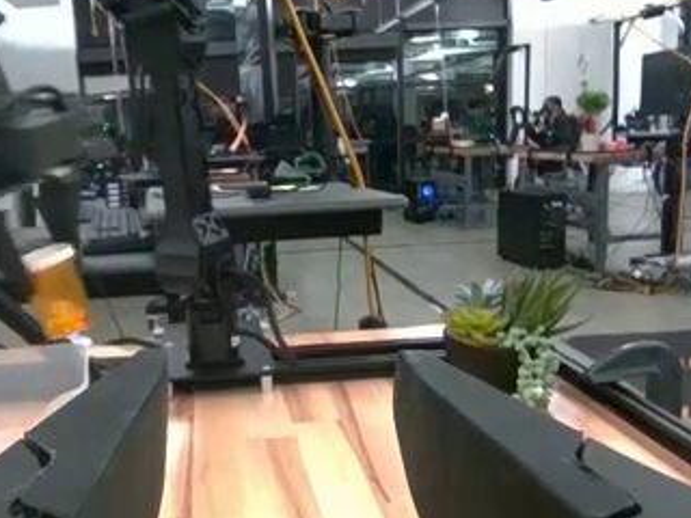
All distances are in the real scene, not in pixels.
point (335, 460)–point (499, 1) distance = 5.4 m.
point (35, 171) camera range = 0.5 m.
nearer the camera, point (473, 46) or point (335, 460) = Point (335, 460).
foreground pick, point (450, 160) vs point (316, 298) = Point (316, 298).
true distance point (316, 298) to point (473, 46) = 3.2 m.
